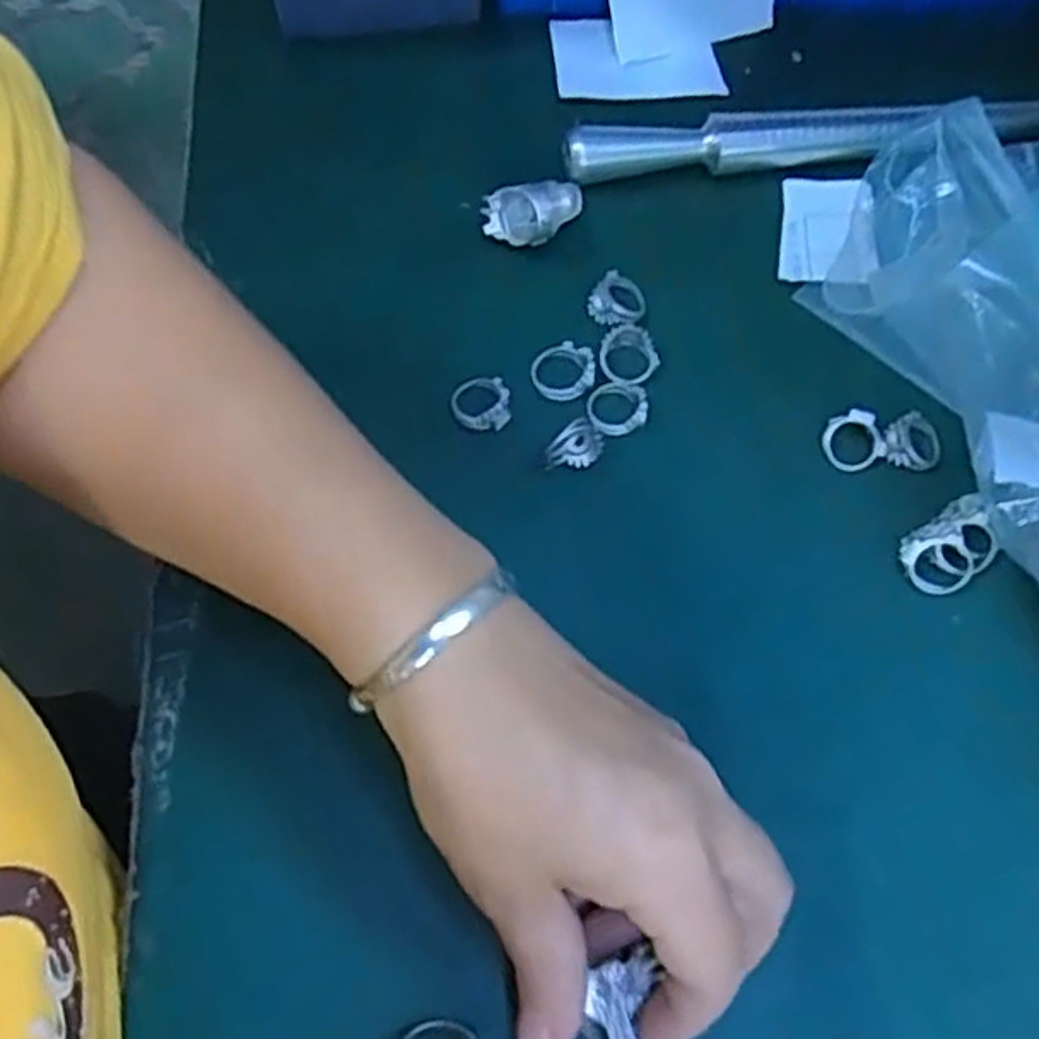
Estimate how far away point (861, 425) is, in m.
0.36
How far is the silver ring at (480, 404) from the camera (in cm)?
36.8
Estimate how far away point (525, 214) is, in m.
0.38
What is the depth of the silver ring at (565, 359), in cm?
37.2
